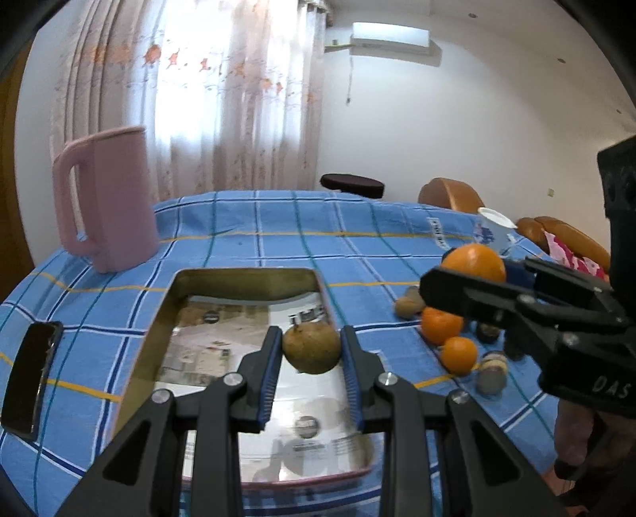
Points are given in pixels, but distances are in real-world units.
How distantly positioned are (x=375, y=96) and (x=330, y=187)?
3.914 ft

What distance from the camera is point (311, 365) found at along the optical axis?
10.4cm

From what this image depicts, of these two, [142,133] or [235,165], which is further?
[235,165]

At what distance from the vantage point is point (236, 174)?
1.31m

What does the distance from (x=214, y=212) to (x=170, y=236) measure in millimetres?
94

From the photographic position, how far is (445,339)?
0.694ft

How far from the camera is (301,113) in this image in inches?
72.88

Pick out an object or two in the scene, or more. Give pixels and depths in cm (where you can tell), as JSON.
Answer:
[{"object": "phone", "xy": [32, 374]}, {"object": "orange", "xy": [475, 261], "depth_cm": 9.2}, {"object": "pink jug", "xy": [107, 203], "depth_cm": 24.2}, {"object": "brownish-green round fruit", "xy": [312, 350], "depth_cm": 10.3}, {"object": "shallow metal tray", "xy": [247, 276], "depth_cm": 24.4}, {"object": "paper cup", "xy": [493, 229], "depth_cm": 41.3}]

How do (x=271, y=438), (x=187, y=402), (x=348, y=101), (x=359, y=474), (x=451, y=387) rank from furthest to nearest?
(x=348, y=101), (x=451, y=387), (x=271, y=438), (x=359, y=474), (x=187, y=402)

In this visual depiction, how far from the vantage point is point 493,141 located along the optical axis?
174.8 cm

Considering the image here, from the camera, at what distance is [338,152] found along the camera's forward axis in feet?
7.88

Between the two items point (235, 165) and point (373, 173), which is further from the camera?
point (373, 173)

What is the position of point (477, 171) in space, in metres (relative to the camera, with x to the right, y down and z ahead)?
(1.771, -1.073, 1.976)

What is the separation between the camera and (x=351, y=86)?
199.7cm

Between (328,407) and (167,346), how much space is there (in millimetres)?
153

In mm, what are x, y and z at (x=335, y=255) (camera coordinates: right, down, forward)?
(38, -27, 380)

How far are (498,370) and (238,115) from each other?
151.0 centimetres

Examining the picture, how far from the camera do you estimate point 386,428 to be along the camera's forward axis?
0.06 metres
